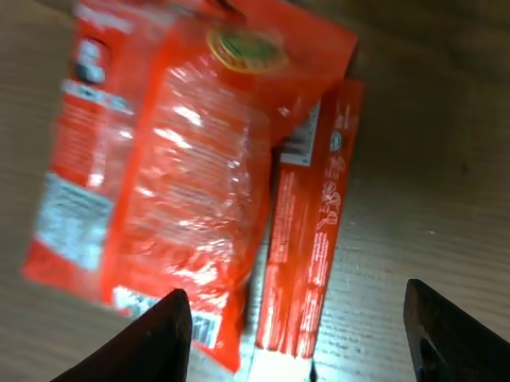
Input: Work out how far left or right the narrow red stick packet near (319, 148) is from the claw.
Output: The side offset from the fingertips to the narrow red stick packet near (319, 148) works out to 0.5 in to the right.
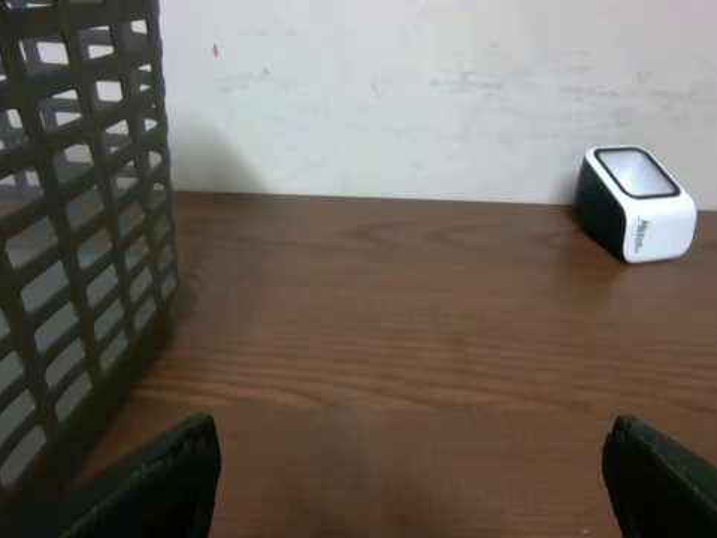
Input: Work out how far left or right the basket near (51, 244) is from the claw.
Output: The side offset from the fingertips to the basket near (51, 244) works out to 6.3 in to the left.
